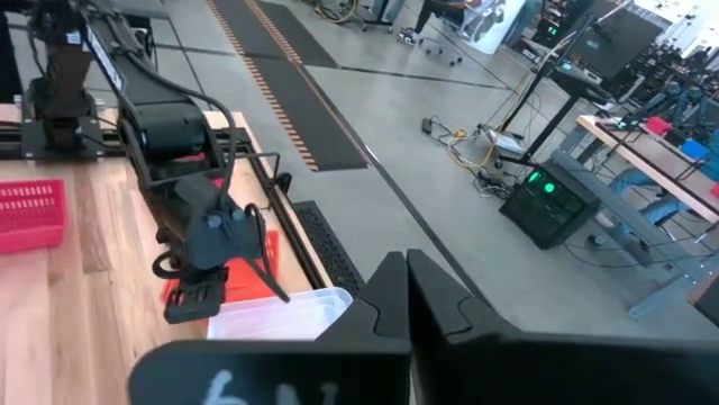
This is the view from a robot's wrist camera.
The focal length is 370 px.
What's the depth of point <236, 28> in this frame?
370.9 cm
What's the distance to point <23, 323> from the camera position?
50.6 cm
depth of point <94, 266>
59.7 cm
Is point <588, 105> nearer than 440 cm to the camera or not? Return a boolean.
true
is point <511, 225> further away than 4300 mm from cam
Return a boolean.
false
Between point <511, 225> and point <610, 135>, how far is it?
91.1 cm
